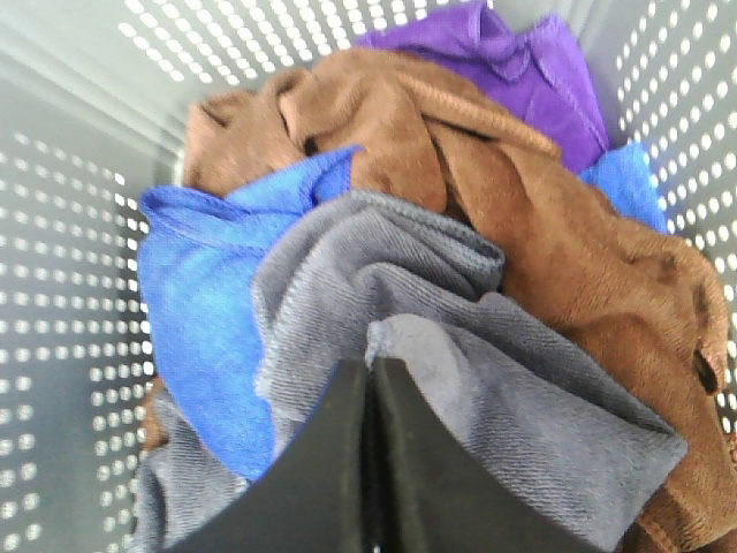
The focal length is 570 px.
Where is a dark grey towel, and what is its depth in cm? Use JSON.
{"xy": [564, 437], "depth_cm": 18.0}
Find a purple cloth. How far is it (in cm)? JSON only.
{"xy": [533, 72], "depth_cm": 28.4}
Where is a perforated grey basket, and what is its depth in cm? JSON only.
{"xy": [100, 75], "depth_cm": 25.3}
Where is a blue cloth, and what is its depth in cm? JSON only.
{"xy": [203, 250], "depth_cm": 24.7}
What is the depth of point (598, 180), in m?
0.259
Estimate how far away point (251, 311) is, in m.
0.248
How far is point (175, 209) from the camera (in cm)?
25.2
